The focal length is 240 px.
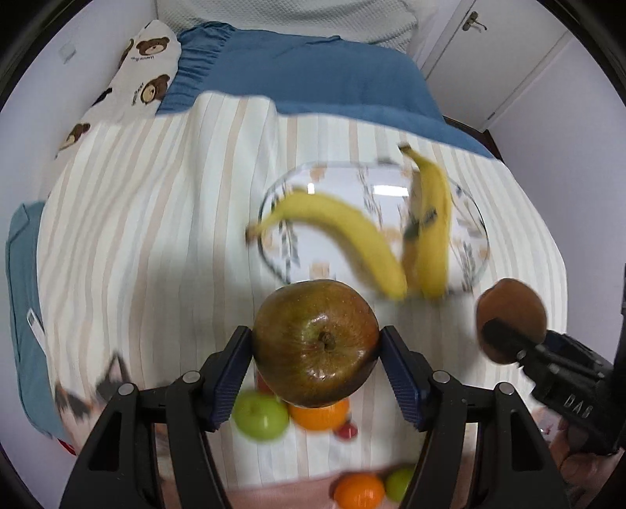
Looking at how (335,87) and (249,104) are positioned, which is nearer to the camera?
(249,104)

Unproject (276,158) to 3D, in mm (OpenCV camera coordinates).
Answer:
(-45, -129, 267)

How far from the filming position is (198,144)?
237 millimetres

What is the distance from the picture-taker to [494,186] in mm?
299

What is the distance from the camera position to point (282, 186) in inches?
10.52

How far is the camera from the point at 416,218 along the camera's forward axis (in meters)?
0.270

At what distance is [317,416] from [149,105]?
3.386 feet

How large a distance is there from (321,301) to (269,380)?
44mm

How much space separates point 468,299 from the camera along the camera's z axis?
24.1cm

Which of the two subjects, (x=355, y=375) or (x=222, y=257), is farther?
(x=222, y=257)

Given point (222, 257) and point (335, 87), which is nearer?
point (222, 257)

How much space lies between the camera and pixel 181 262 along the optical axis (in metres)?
0.204

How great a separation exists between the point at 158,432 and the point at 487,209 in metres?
0.497

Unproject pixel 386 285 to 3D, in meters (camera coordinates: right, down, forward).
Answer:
(0.068, 0.019, 0.216)

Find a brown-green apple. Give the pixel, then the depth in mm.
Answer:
(315,343), 95 mm

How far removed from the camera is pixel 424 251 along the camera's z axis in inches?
8.86

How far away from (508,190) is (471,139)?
13.5 centimetres

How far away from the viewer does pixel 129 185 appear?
22.4 cm

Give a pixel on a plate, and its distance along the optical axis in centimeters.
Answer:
(475,242), 26.1 centimeters
